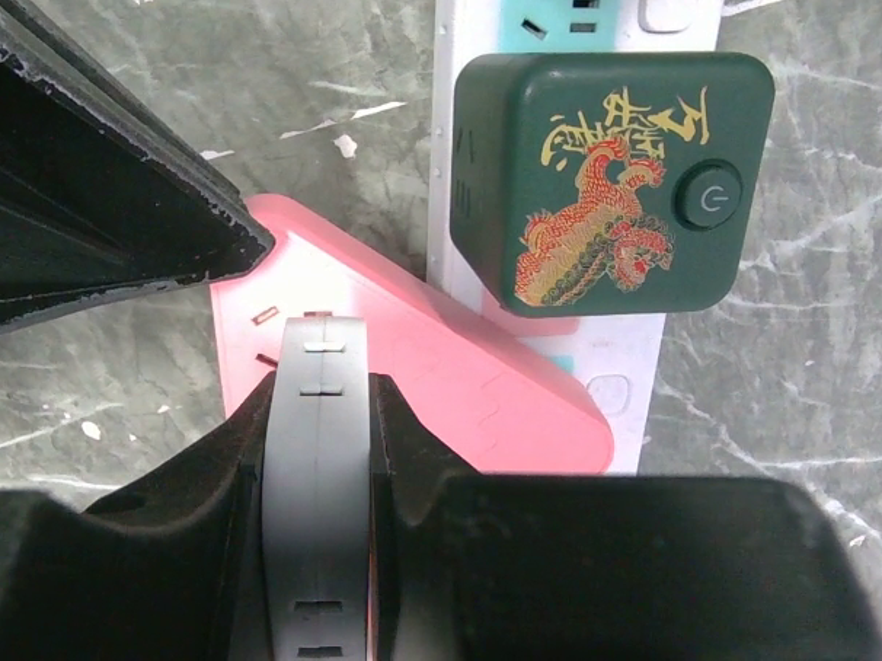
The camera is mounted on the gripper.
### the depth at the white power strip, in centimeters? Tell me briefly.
It's 17.5 centimetres away.

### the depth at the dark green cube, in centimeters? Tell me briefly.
It's 12.6 centimetres away.

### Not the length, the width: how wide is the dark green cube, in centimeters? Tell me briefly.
I'd say 6.9 centimetres.

